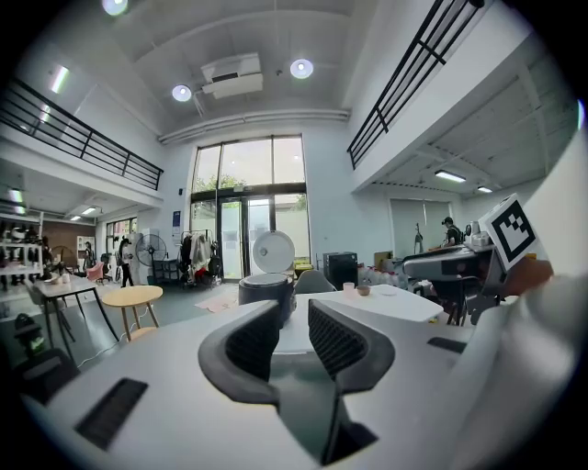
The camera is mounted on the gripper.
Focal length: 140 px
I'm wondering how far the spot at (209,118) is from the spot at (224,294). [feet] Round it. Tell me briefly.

About 17 ft apart.

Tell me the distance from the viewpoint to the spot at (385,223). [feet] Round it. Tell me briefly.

12 ft.

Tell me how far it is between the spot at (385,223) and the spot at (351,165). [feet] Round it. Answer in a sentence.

The distance is about 6 ft.

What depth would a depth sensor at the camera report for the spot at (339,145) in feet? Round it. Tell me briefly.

13 ft from the camera.

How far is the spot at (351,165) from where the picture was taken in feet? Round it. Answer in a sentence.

It's 12 ft away.

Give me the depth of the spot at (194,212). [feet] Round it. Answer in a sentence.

It's 13 ft away.

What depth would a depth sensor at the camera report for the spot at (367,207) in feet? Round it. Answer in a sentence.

Its depth is about 12 ft.

